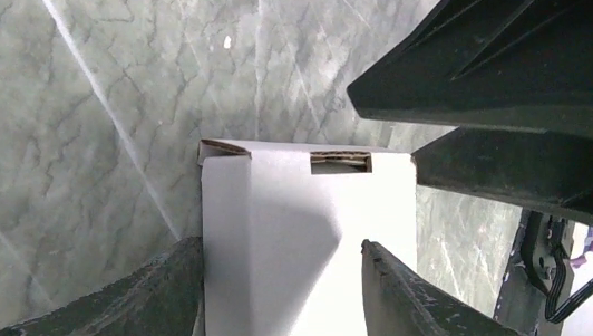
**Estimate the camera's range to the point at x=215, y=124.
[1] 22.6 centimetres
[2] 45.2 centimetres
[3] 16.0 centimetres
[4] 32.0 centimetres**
[3]

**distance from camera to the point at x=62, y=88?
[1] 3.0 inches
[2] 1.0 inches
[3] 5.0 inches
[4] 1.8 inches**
[3]

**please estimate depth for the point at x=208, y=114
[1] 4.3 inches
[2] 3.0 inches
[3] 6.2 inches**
[3]

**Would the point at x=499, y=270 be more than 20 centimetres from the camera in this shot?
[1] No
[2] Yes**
[2]

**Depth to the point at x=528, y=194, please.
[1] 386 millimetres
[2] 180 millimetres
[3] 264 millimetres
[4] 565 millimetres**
[2]

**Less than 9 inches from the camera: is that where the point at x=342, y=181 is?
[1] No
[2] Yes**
[2]

